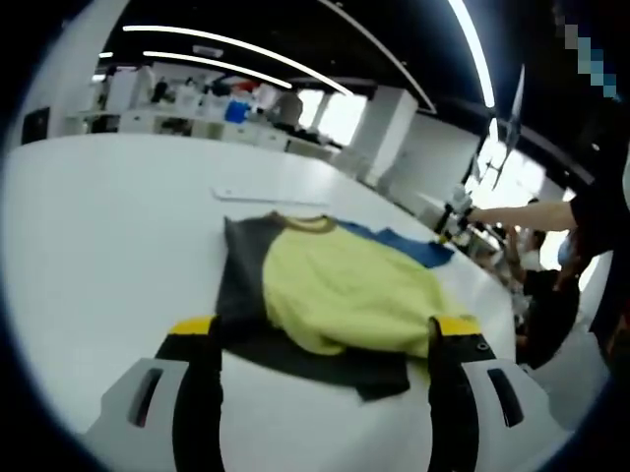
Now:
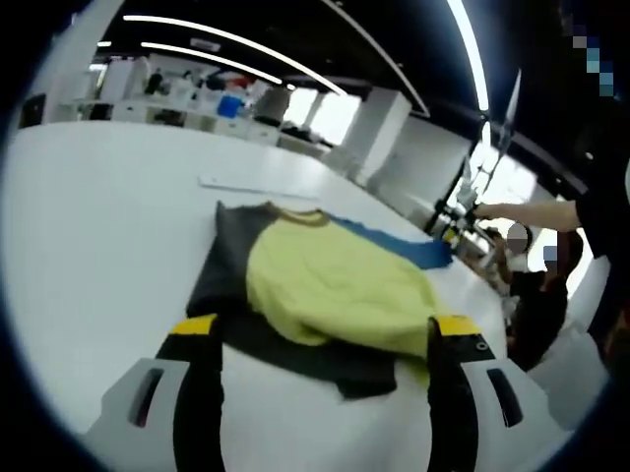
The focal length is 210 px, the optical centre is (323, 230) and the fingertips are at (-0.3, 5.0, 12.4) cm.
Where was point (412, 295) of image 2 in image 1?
[421, 297]
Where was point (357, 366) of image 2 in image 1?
[371, 369]
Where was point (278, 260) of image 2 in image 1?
[288, 270]
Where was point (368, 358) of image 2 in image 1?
[378, 361]
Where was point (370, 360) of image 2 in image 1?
[383, 363]
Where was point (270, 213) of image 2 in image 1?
[277, 224]
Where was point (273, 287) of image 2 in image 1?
[290, 302]
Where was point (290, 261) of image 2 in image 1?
[302, 272]
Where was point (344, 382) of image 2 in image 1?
[363, 386]
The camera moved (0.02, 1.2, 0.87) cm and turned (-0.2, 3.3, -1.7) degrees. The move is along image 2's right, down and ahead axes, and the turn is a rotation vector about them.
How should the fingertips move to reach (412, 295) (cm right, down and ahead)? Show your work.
Match in image 1: (421, 297)
Lens distortion: too large to triangulate
Estimated depth ≈ 26.1 cm
Right of the camera ≈ 12.4 cm
Down from the camera ≈ 8.9 cm
Offset = (right, down, depth) - fingertips = (12.4, 8.9, 26.1) - (-0.3, 5.0, 12.4) = (12.7, 3.9, 13.7) cm
Between the fingers? no
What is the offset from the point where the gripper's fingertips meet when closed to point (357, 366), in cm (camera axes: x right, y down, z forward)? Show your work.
Match in image 1: (371, 369)
Lens distortion: too large to triangulate
Estimated depth ≈ 14.6 cm
Right of the camera ≈ 2.9 cm
Down from the camera ≈ 11.3 cm
Offset = (right, down, depth) - fingertips = (2.9, 11.3, 14.6) - (-0.3, 5.0, 12.4) = (3.2, 6.3, 2.2) cm
Between the fingers? no
